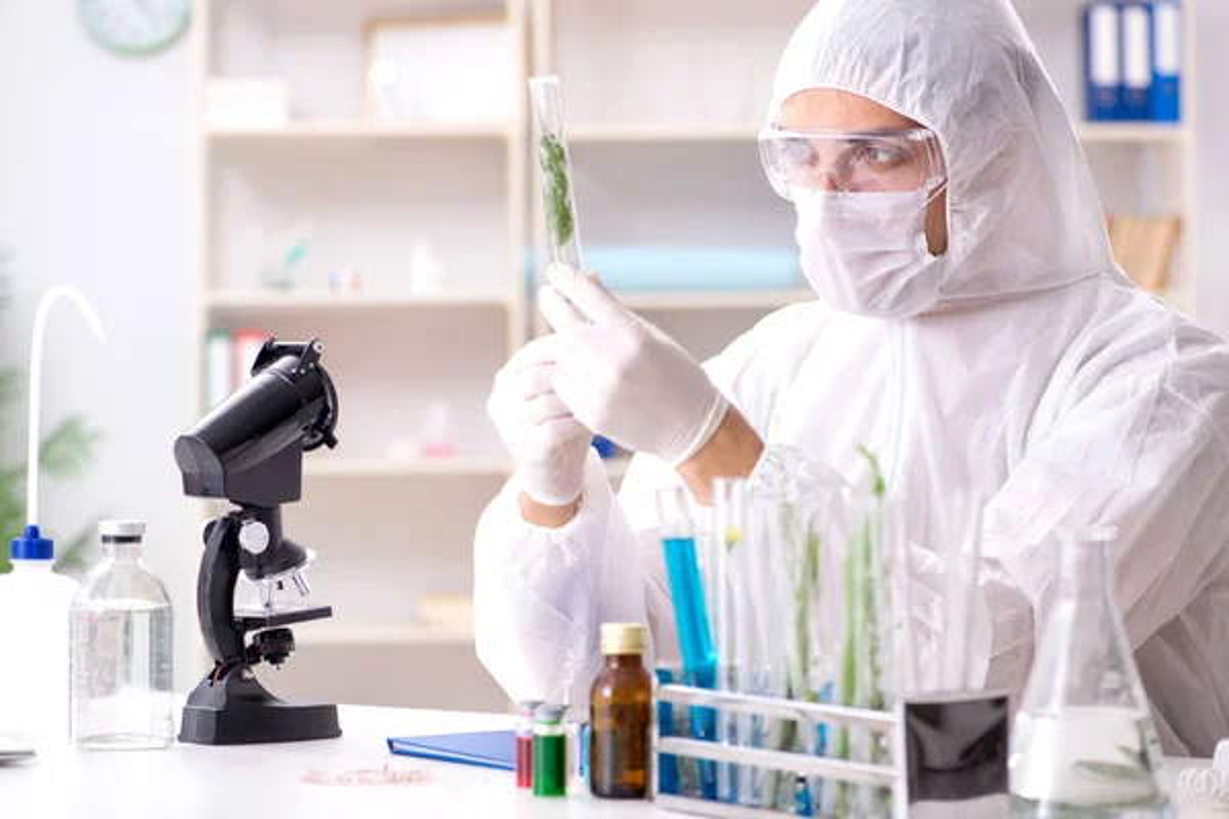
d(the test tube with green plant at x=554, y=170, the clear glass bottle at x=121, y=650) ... 48 cm.
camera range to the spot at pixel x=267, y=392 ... 180 cm.
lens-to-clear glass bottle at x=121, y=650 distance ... 177 cm.
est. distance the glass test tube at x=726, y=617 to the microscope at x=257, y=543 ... 47 cm.
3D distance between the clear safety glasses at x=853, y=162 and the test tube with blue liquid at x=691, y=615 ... 61 cm.
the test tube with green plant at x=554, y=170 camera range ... 162 cm.
